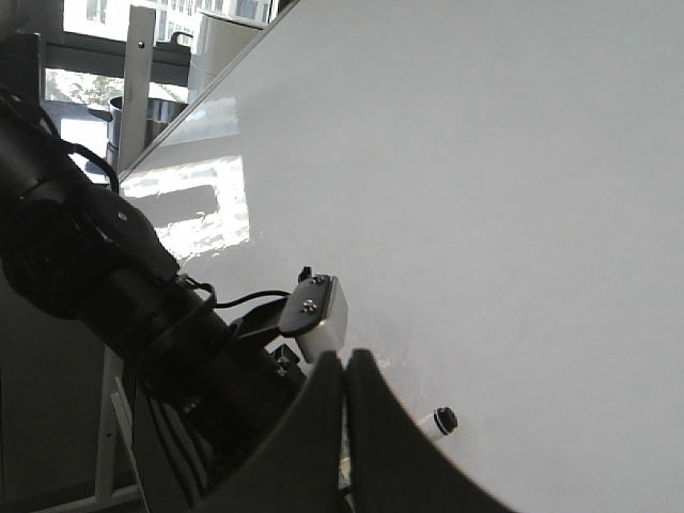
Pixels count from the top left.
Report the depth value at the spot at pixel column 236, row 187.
68.8 centimetres
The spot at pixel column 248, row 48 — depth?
90.4 centimetres
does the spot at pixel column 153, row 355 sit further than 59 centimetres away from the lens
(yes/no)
no
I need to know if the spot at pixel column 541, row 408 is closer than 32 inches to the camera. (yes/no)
yes
